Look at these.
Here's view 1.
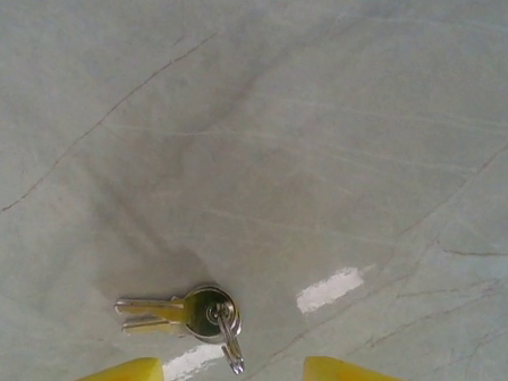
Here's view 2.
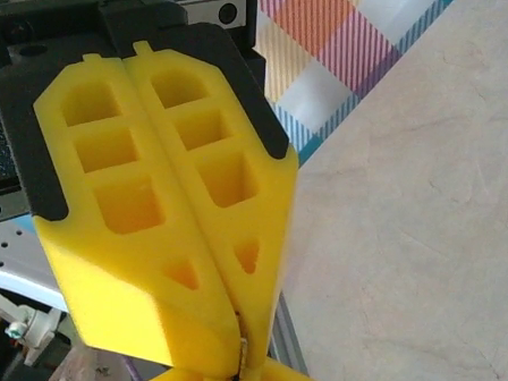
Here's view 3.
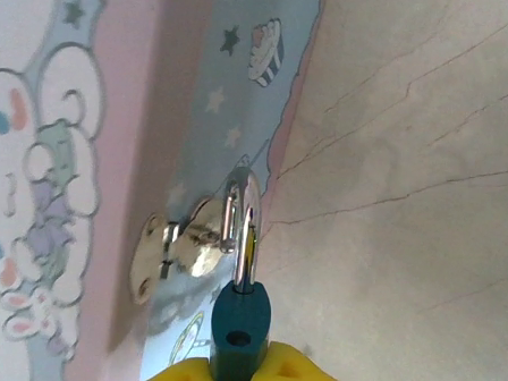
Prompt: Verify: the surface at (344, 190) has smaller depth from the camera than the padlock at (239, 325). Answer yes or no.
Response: No

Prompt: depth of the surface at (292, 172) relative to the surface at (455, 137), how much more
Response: 1.0 inches

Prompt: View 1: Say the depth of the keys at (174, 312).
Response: 4.4 inches

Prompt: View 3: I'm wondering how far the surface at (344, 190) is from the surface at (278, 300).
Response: 1.9 inches

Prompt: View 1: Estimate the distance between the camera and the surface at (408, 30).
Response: 3.9 inches

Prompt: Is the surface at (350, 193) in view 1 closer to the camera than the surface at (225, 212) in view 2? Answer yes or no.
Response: No

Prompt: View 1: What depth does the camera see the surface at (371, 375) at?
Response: 3.2 inches

